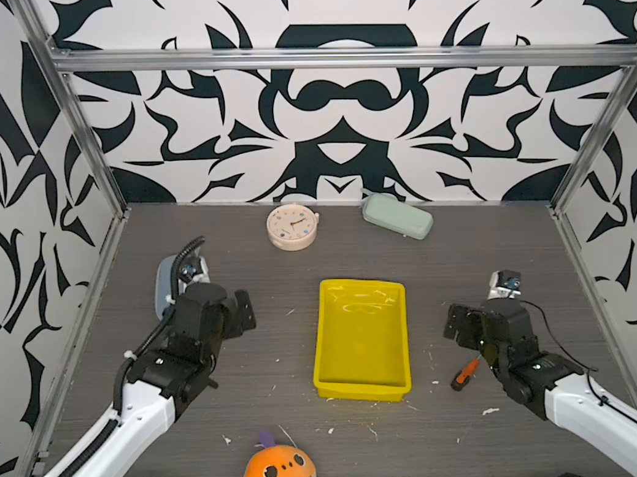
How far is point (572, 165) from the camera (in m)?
1.19
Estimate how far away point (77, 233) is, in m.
1.09
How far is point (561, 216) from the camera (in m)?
1.27
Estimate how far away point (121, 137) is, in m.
1.13
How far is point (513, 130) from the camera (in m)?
1.12
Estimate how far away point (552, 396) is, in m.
0.58
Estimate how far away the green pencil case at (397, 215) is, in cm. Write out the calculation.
Opposite edges: (362, 201), (432, 229)
Physical size ≈ 19.9 cm
Apparent size = √((432 - 362)² + (229 - 201)²) = 75 px
Focal length ≈ 470 px
Distance from the camera = focal length × physical size / apparent size = 470 × 19.9 / 75 = 124.7 cm
